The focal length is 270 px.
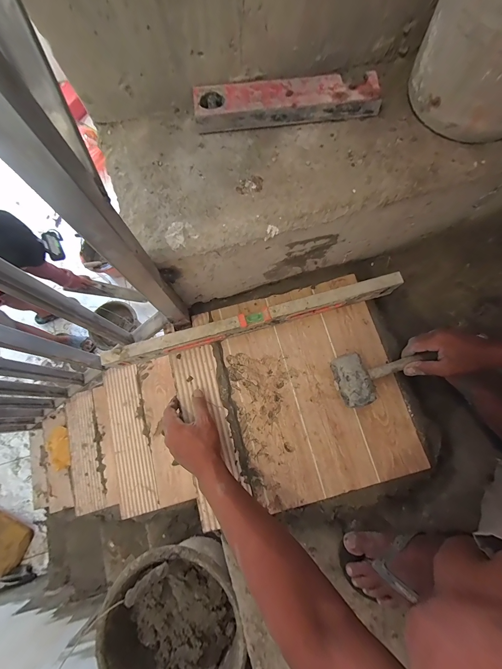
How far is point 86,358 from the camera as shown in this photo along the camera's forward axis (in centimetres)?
62.6

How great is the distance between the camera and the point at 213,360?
1.792 ft

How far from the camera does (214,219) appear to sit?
0.384 m

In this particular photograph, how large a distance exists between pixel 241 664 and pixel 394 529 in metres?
0.367

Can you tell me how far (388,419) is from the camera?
1.670 feet

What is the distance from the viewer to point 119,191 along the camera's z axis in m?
0.401

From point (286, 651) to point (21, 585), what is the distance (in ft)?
6.245

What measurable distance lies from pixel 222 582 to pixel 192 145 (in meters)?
0.784

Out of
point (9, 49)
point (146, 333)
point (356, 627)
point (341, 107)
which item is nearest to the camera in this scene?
point (9, 49)

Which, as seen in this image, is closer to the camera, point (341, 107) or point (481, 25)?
point (481, 25)

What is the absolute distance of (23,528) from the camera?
145.2 cm

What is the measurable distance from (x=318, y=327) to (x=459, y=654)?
44.7 centimetres

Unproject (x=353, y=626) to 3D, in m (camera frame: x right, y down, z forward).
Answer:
(0.108, 0.308, 0.284)

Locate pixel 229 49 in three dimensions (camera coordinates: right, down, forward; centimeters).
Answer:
(-3.1, -40.5, 38.2)

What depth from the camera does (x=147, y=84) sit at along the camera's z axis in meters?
0.394

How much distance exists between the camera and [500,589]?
0.578 feet

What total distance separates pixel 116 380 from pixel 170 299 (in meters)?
0.469

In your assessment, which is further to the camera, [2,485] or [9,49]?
[2,485]

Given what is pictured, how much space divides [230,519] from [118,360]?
12.70 inches

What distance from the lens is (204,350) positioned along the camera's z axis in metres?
0.550

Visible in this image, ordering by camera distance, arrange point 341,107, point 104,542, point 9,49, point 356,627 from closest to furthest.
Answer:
point 9,49 → point 356,627 → point 341,107 → point 104,542

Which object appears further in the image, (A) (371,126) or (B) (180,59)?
(A) (371,126)

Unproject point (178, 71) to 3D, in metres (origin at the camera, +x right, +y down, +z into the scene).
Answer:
(-0.105, -0.378, 0.387)
